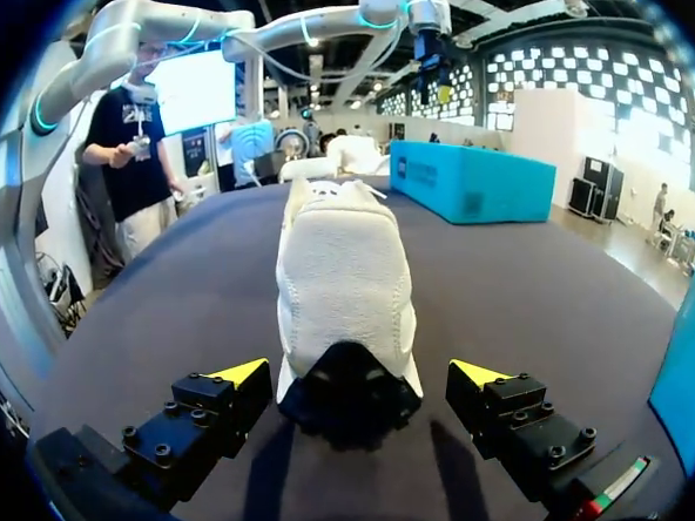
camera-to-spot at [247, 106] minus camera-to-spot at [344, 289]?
4576mm.

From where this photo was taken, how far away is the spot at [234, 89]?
1412mm.

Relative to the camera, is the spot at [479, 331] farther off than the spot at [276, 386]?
Yes.

